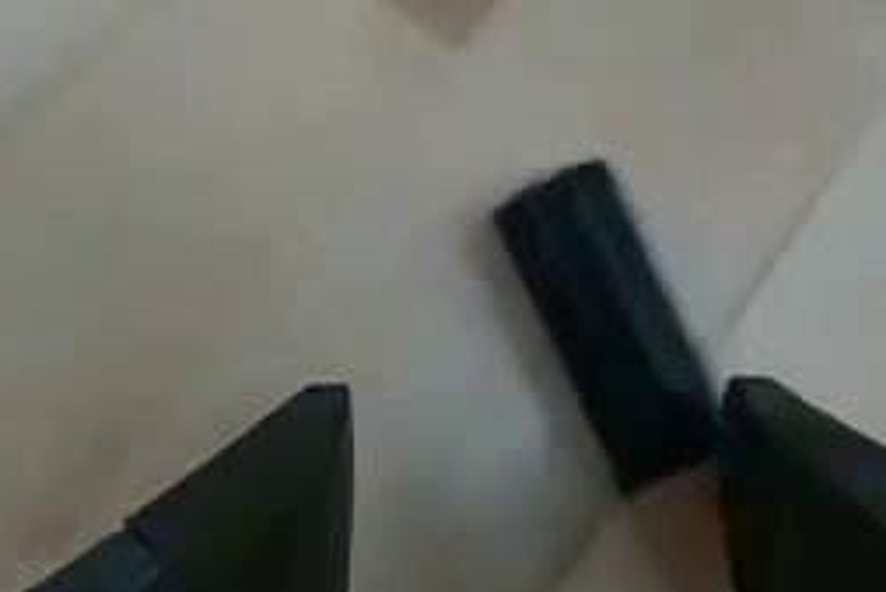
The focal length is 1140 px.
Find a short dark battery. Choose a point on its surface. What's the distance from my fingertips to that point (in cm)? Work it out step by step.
Where the fingertips would meet: pixel (533, 437), depth ≈ 10.9 cm
Short dark battery: pixel (611, 324), depth ≈ 12.1 cm
Ahead = object depth − fingertip depth = 12.1 − 10.9 = 1.2 cm
Right of the fingertips ≈ 0.9 cm
Down from the fingertips ≈ -1.0 cm
Straight-line distance = √(ahead² + right² + down²) = √(1.2² + 0.9² + (-1.0)²) = 1.8 cm
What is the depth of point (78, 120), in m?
0.121
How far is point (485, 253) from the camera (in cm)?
12.5
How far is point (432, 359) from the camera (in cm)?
12.2
